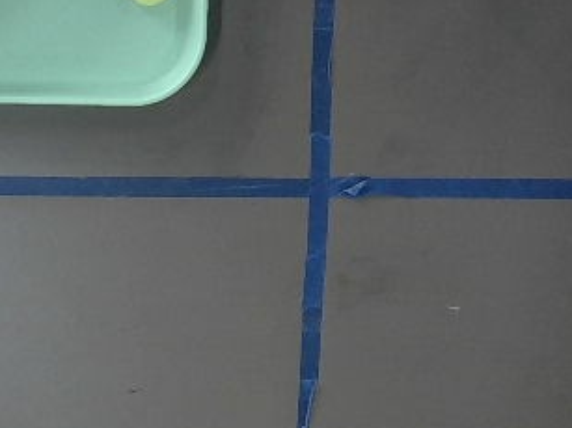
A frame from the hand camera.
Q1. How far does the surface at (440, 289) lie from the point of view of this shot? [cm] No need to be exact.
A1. 46 cm

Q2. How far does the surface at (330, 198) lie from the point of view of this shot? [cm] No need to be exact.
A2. 44 cm

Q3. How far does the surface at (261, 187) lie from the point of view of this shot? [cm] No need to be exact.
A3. 44 cm

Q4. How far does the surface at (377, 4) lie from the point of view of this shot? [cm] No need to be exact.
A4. 43 cm

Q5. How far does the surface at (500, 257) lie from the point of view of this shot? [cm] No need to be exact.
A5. 46 cm

